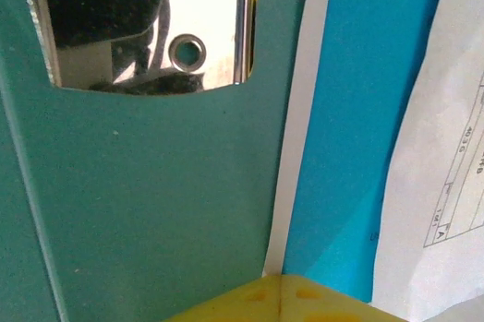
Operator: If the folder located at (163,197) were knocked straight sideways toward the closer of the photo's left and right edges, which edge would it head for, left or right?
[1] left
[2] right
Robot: 1
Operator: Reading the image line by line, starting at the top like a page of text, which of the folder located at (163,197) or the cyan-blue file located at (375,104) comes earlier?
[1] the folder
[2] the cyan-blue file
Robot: 2
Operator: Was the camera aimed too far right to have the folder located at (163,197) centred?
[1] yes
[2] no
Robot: 1
